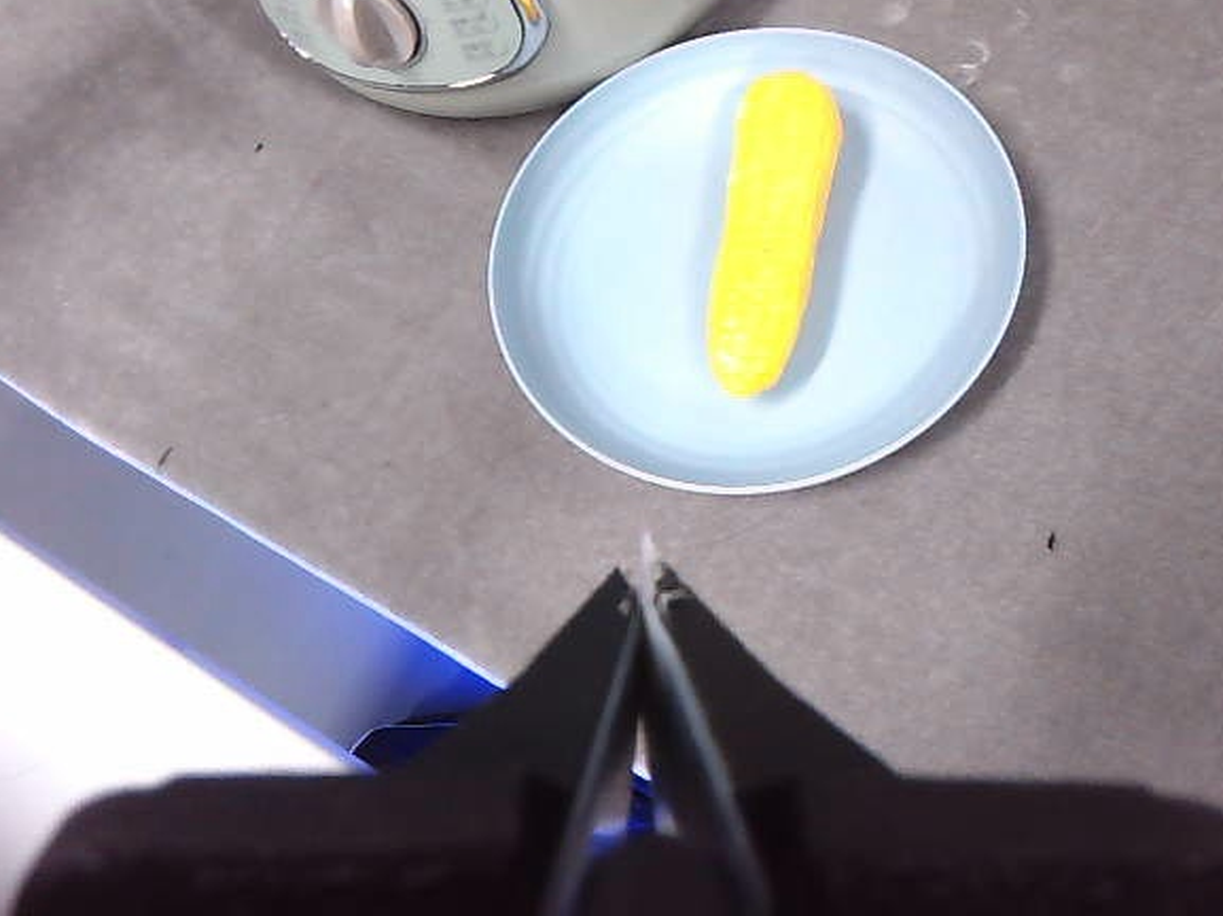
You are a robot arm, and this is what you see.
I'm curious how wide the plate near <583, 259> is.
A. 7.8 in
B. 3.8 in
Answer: A
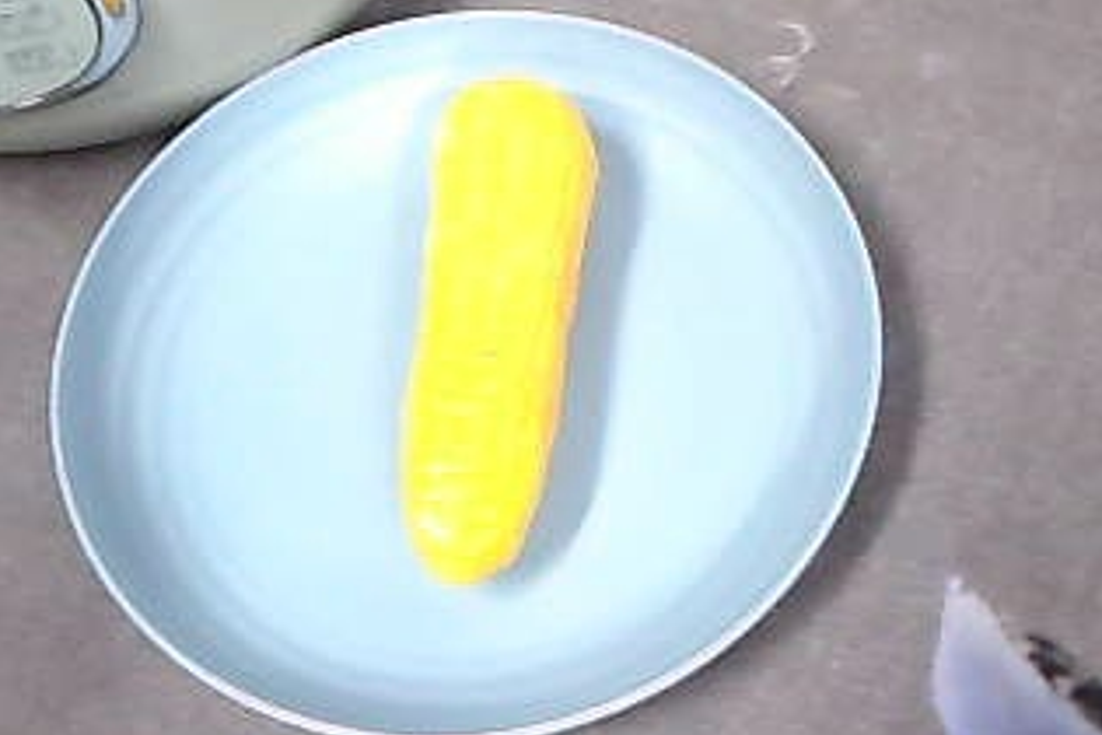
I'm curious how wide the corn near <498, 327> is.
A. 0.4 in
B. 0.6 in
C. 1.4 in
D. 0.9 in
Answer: C
